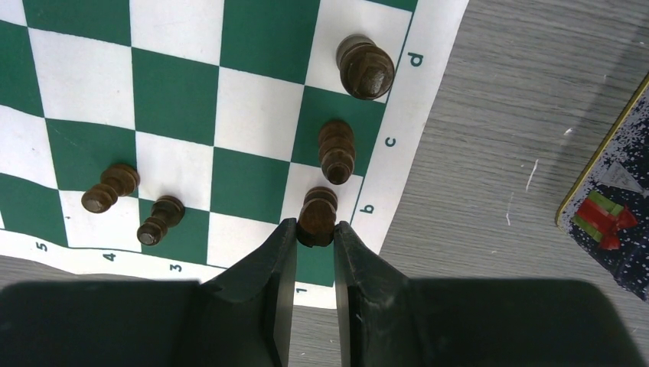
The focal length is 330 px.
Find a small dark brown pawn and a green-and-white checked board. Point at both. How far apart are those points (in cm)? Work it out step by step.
Small dark brown pawn: at (120, 177), depth ≈ 15.5 cm
Green-and-white checked board: at (185, 88), depth ≈ 14.4 cm
Gap across the image ≈ 5.3 cm
Depth gap = 15.5 - 14.4 = 1.1 cm
Straight-line distance = √(gap across the image² + depth gap²) = √(5.3² + 1.1²) = 5.4 cm
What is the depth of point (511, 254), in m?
0.187
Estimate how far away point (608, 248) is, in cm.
14.2
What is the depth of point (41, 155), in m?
0.155
